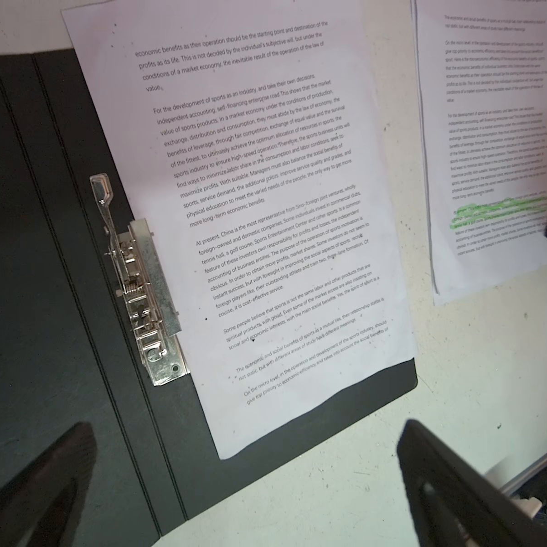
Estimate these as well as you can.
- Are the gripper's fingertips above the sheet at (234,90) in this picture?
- No.
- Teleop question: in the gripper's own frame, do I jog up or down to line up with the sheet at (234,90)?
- The gripper should go up.
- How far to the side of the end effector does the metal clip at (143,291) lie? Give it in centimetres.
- Best guess: 6.2 centimetres left.
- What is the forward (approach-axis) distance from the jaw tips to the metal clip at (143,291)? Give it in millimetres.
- It's 114 millimetres.
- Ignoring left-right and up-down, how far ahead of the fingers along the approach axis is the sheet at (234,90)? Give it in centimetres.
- Approx. 18.3 centimetres.
